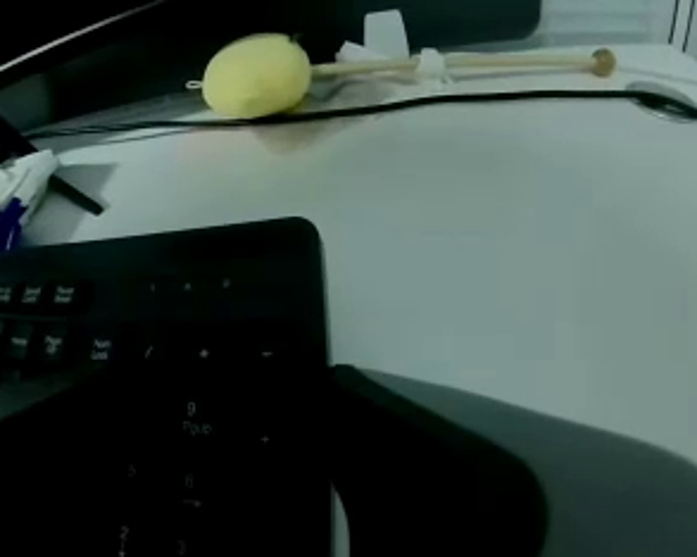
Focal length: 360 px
Estimate the distance that separates the spot at (x=365, y=336) and the spot at (x=534, y=46).
1. 337mm
2. 599mm
Answer: 1
From the camera, how far is the spot at (x=331, y=186)?
1. 798mm
2. 220mm
3. 420mm
Answer: 2
Camera distance of the spot at (x=474, y=360)?
1. 25mm
2. 84mm
3. 46mm
4. 155mm
Answer: 4
Which is nearest the camera out of the spot at (x=534, y=46) and the spot at (x=515, y=372)?
1. the spot at (x=515, y=372)
2. the spot at (x=534, y=46)
Answer: 1
Range to the spot at (x=17, y=129)?
1. 293mm
2. 505mm
Answer: 1
Please determine whether the spot at (x=450, y=15) is closer to the camera than the spot at (x=365, y=336).
1. Yes
2. No
Answer: 2
